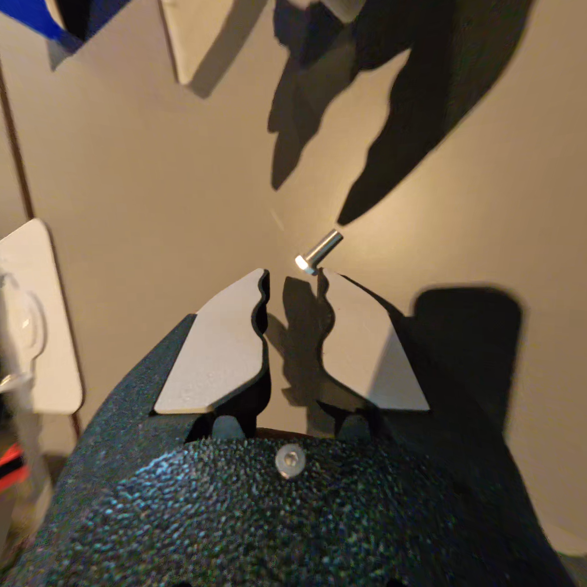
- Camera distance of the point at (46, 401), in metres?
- It's about 0.311m away.
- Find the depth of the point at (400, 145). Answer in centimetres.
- I'd say 13.1cm.
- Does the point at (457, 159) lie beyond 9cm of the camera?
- yes
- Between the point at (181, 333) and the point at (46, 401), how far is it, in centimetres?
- They're about 37.5cm apart.
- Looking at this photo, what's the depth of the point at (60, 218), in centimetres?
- The depth is 26.8cm.
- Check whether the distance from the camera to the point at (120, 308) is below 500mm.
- yes
